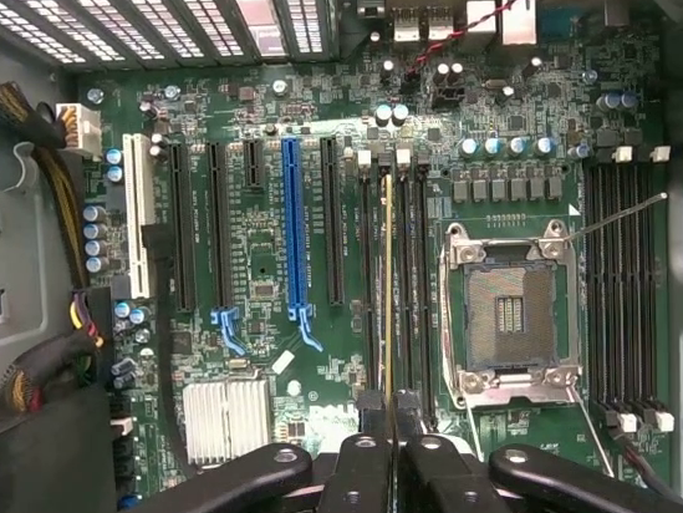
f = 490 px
3D dist the motherboard @ (260, 265) to the surface at (256, 330): 4 cm
the surface at (296, 441) depth: 27 cm
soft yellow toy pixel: No soft yellow toy in view
the empty CPU socket distance from viewpoint: 27 cm
